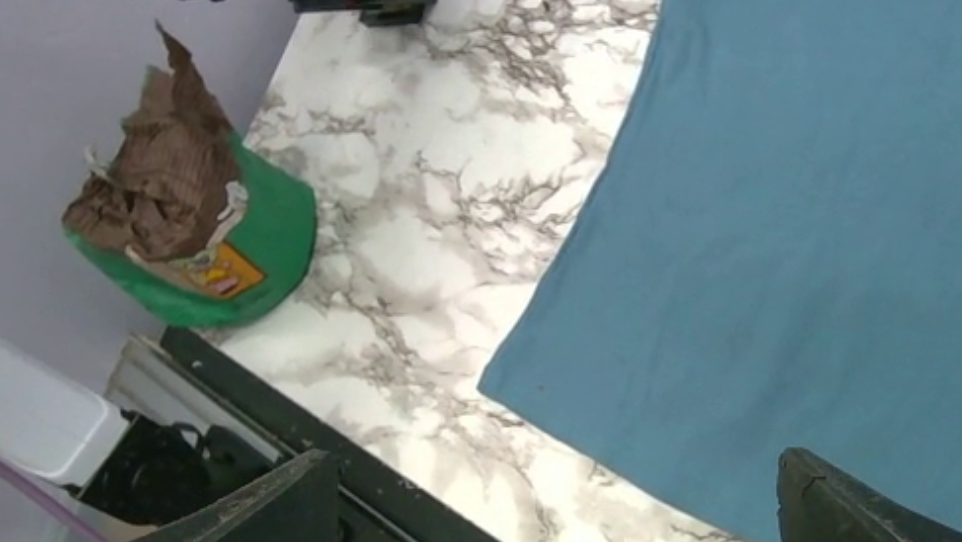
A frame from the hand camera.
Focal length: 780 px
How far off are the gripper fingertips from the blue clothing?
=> about 31.2cm
